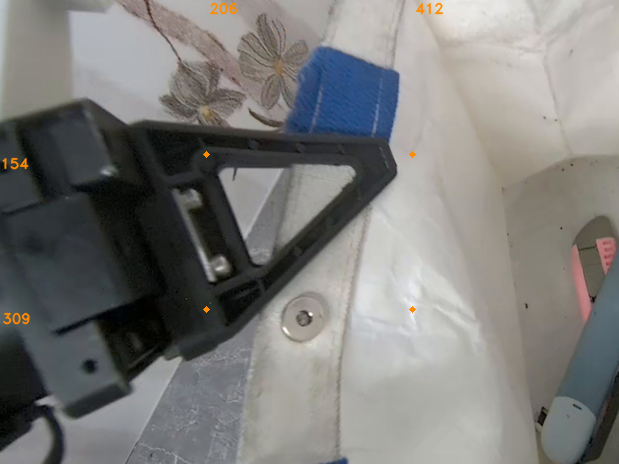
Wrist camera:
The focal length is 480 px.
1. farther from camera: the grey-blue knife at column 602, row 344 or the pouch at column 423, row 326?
The grey-blue knife is deeper.
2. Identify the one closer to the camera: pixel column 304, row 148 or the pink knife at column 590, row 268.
Pixel column 304, row 148.
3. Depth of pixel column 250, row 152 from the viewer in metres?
Estimated at 0.167 m.
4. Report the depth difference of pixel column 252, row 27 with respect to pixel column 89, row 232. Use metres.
0.505 m, approximately.
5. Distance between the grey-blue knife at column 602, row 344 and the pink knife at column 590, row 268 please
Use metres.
That's roughly 0.070 m.
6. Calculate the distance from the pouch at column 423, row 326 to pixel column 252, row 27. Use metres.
Straight line: 0.537 m.
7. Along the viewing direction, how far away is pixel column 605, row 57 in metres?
Maybe 0.225 m.
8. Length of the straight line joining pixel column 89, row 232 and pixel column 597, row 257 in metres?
Just about 0.305 m.
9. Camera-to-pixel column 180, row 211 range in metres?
About 0.155 m from the camera.
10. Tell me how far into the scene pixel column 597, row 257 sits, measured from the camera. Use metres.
Pixel column 597, row 257 sits about 0.307 m away.
